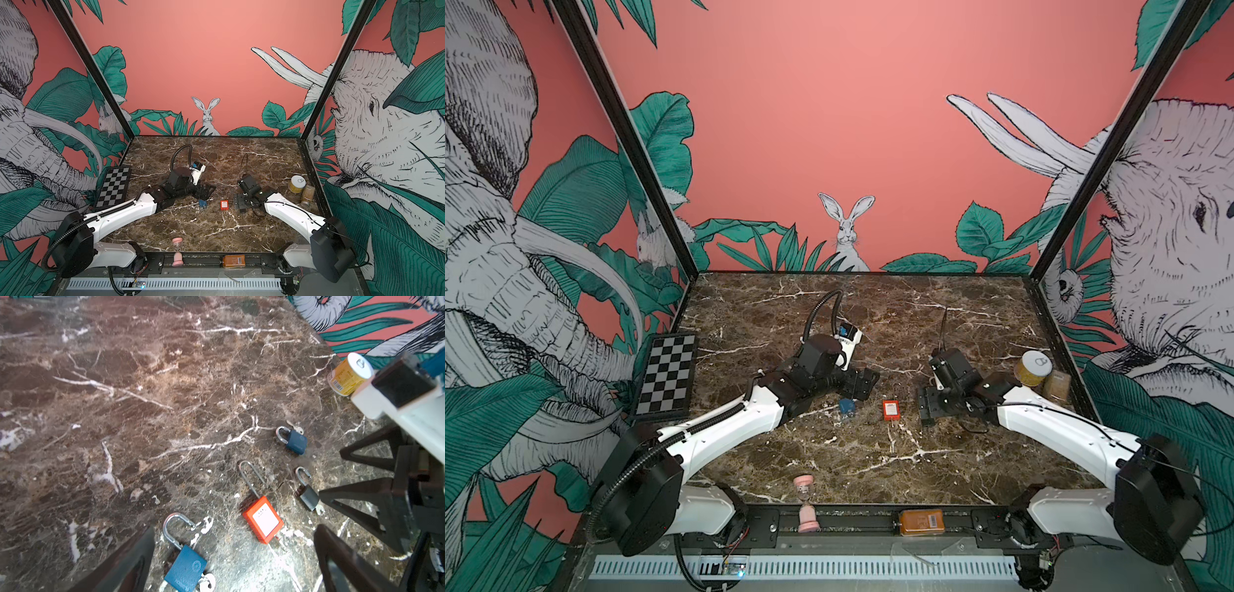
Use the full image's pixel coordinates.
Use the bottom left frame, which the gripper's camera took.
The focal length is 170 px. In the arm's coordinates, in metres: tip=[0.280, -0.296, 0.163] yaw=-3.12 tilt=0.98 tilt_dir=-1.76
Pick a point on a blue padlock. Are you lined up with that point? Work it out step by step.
Blue padlock: at (185, 570)
Spot straight below the gripper: (198, 534)
Error right in the image ≈ -0.013 m
Error up in the image ≈ -0.034 m
Image right, in the arm's axes = (cos(yaw), sin(yaw)) = (cos(-3.12), sin(-3.12)) = (-1.000, -0.022)
Image up, in the arm's axes = (-sin(yaw), cos(yaw)) = (0.022, -1.000)
Move = error right × image right + error up × image up = -0.013 × (-1.000, -0.022) + (-0.034) × (0.022, -1.000) = (0.012, 0.034) m
Target = tip + move = (0.280, -0.296) + (0.012, 0.034) = (0.292, -0.262) m
Distance to move = √(0.012² + 0.034²) = 0.036 m
Lined up (within 0.02 m)? 0.036 ≥ 0.02, so no
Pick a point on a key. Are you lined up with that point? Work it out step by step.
Key: at (208, 582)
Spot straight below the gripper: (198, 534)
Error right in the image ≈ 0.016 m
Error up in the image ≈ -0.048 m
Image right, in the arm's axes = (cos(yaw), sin(yaw)) = (cos(-3.12), sin(-3.12)) = (-1.000, -0.022)
Image up, in the arm's axes = (-sin(yaw), cos(yaw)) = (0.022, -1.000)
Move = error right × image right + error up × image up = 0.016 × (-1.000, -0.022) + (-0.048) × (0.022, -1.000) = (-0.017, 0.048) m
Target = tip + move = (0.280, -0.296) + (-0.017, 0.048) = (0.263, -0.248) m
Distance to move = √((-0.017)² + 0.048²) = 0.051 m
Lined up (within 0.02 m)? 0.051 ≥ 0.02, so no
